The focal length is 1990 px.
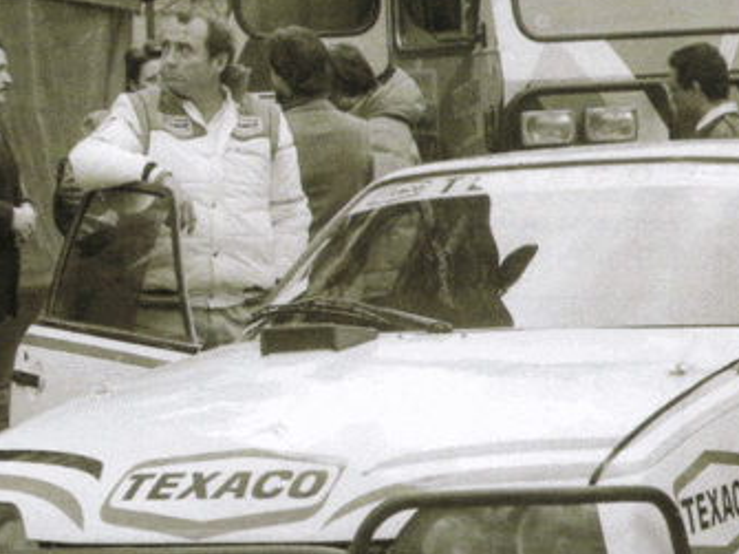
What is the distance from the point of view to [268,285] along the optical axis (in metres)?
6.09

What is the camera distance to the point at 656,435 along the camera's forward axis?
12.4ft

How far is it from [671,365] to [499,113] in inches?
191

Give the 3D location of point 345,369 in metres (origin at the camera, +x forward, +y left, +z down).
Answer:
(4.40, 0.05, 0.20)

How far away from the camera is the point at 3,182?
663 centimetres

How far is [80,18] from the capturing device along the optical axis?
453 inches

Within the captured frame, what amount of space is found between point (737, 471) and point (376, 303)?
1436 millimetres

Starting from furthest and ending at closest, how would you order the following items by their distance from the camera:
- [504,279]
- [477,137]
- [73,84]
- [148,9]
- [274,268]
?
[148,9], [73,84], [477,137], [274,268], [504,279]

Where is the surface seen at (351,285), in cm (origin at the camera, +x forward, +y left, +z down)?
(533, 5, 2)

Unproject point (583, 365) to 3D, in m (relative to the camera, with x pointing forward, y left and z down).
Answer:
(4.31, -0.47, 0.19)

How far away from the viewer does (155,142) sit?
604 centimetres

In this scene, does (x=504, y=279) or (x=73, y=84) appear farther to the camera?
(x=73, y=84)

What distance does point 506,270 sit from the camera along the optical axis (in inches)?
200

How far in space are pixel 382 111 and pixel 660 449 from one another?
4.72 meters

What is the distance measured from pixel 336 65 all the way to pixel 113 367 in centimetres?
276

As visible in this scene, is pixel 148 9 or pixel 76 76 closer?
pixel 76 76

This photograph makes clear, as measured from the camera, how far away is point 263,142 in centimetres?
624

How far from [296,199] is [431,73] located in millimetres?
3465

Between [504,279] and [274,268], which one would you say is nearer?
[504,279]

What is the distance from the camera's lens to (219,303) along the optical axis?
601 cm

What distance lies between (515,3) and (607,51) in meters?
0.48

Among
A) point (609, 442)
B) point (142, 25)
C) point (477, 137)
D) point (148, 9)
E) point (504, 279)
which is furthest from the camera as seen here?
point (142, 25)

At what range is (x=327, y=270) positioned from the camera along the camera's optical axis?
5.46m
